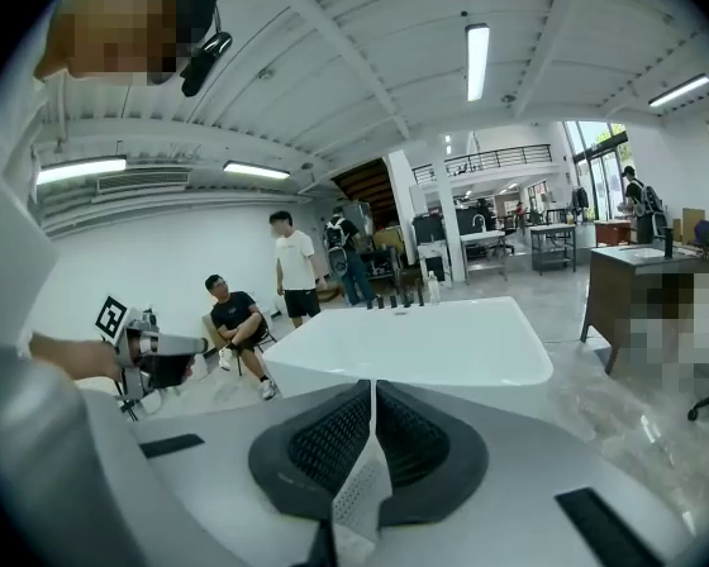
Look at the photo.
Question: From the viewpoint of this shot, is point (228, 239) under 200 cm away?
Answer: Nope.

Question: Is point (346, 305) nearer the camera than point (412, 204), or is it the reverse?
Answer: Point (346, 305).

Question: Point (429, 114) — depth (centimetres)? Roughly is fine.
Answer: 235 cm.

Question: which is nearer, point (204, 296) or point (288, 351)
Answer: Point (288, 351).

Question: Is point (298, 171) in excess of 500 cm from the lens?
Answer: Nope.

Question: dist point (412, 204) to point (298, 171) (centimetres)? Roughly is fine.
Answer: 275 cm.

